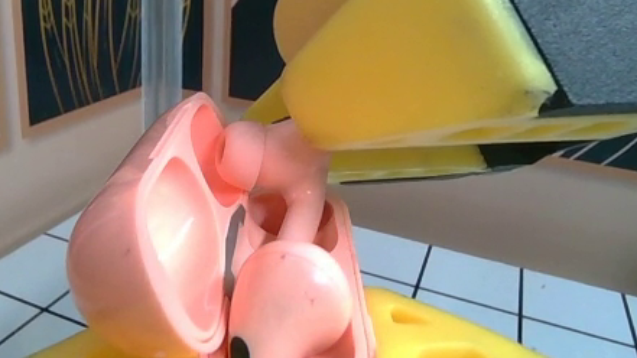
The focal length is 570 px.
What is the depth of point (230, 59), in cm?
80.0
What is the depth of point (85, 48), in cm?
69.9
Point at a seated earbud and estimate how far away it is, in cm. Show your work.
Position in the image: (291, 309)
Edges: (231, 310), (350, 320)
Size in pixels = √((350 − 231)² + (320 − 310)²) = 119 px
Actual size ≈ 1.4 cm
Depth = focal length × actual size ÷ size in pixels = 570 × 1.4 ÷ 119 = 6.7 cm
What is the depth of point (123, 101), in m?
0.787
